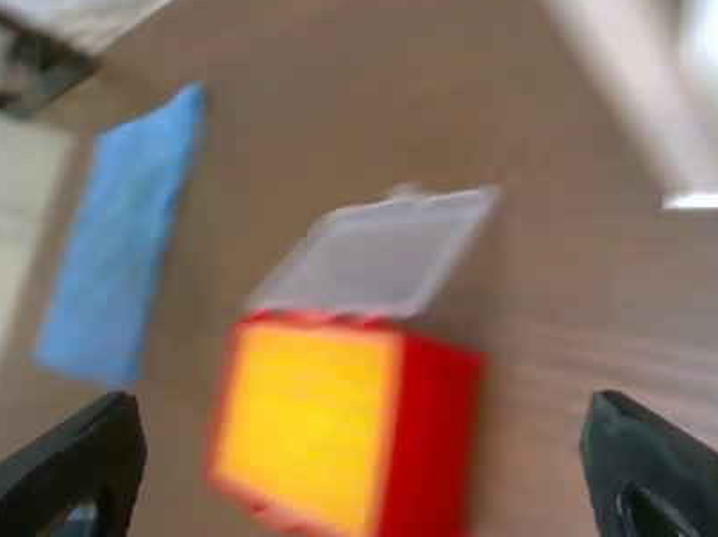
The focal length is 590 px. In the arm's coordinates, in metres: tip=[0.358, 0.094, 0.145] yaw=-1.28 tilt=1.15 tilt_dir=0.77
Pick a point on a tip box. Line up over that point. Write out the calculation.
Tip box: at (336, 409)
Spot straight below the gripper: (697, 457)
Offset right in the picture ≈ -0.120 m
Offset up in the picture ≈ 0.019 m
Picture right, in the arm's axes = (cos(yaw), sin(yaw)) = (cos(-1.28), sin(-1.28)) = (0.287, -0.958)
Picture up, in the arm's axes = (-sin(yaw), cos(yaw)) = (0.958, 0.287)
Move = offset right * picture right + offset up * picture up = -0.120 * (0.287, -0.958) + 0.019 * (0.958, 0.287) = (-0.016, 0.120) m
New position = tip + move = (0.358, 0.094) + (-0.016, 0.120) = (0.342, 0.214) m
Length of the move = sqrt((-0.016)^2 + 0.120^2) = 0.121 m
Lined up before moving (within 0.02 m)? 0.121 >= 0.02, so no
